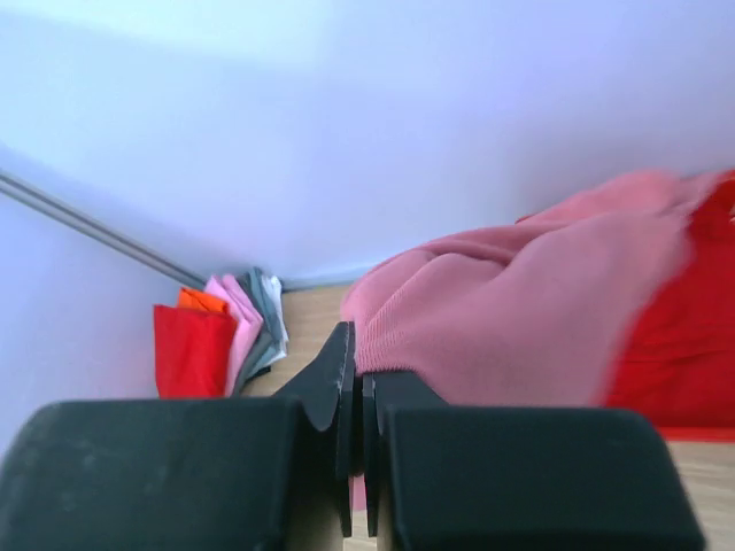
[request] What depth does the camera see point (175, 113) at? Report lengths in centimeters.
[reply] approx. 56.5 centimeters
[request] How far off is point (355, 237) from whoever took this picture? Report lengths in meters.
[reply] approx. 0.781 meters
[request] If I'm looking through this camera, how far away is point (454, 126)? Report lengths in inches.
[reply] approx. 20.6 inches
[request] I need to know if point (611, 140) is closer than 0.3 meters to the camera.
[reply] no
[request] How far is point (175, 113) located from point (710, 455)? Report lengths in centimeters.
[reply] approx. 73.0 centimeters
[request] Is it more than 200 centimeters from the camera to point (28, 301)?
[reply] no
